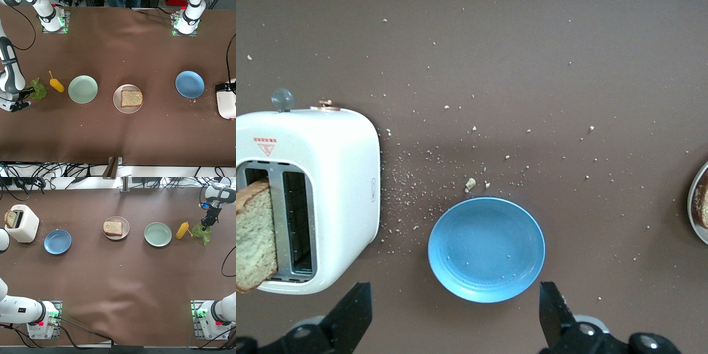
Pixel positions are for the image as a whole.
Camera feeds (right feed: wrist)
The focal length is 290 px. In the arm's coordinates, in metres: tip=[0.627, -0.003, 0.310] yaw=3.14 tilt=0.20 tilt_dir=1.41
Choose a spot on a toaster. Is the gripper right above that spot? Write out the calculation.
Toaster: at (332, 191)
Going straight down, the gripper lands at: (473, 163)
Offset right in the picture ≈ -0.157 m
Offset up in the picture ≈ 0.006 m (as if seen from straight overhead; perspective puts the point's pixel below the landing spot)
Picture right, in the arm's axes = (cos(yaw), sin(yaw)) = (cos(3.14), sin(3.14)) = (-1.000, 0.002)
Picture up, in the arm's axes = (-sin(yaw), cos(yaw)) = (-0.002, -1.000)
Move = offset right × picture right + offset up × picture up = -0.157 × (-1.000, 0.002) + 0.006 × (-0.002, -1.000) = (0.157, -0.006) m
New position = tip + move = (0.627, -0.003) + (0.157, -0.006) = (0.784, -0.009) m
Distance to move = √(0.157² + (-0.006)²) = 0.157 m
Lined up (within 0.02 m)? 0.157 ≥ 0.02, so no
